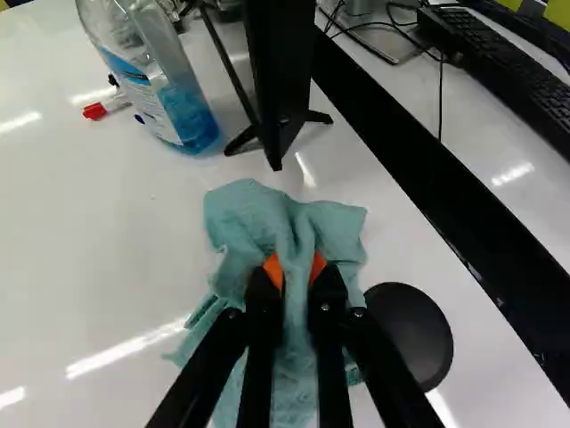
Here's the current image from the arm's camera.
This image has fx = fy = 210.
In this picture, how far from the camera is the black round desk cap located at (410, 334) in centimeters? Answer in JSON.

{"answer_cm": 18.8}

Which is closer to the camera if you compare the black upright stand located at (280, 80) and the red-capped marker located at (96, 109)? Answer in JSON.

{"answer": "black upright stand"}

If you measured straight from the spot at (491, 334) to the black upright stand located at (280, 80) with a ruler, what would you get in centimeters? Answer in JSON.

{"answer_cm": 27.9}

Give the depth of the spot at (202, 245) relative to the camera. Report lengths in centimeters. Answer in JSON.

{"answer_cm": 22.6}

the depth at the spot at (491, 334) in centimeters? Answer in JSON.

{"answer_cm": 18.9}

